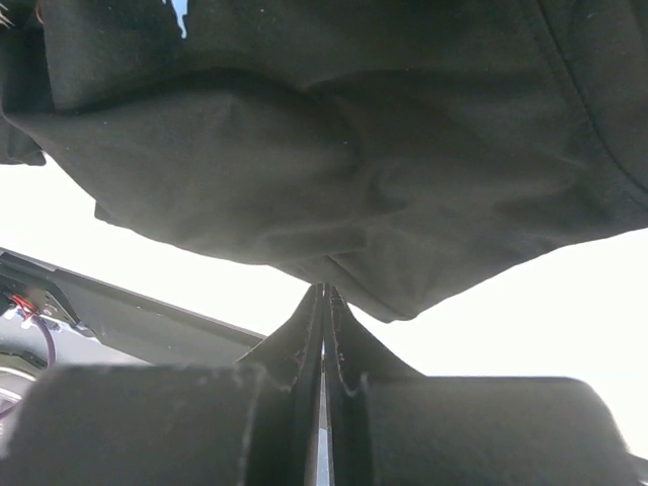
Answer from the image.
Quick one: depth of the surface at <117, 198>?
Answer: 0.170m
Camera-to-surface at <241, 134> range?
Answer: 0.142m
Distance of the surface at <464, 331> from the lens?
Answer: 0.208m
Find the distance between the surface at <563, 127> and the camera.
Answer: 0.117m
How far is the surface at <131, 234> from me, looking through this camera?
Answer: 0.255m
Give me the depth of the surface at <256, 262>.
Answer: 0.192m
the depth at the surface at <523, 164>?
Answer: 0.126m
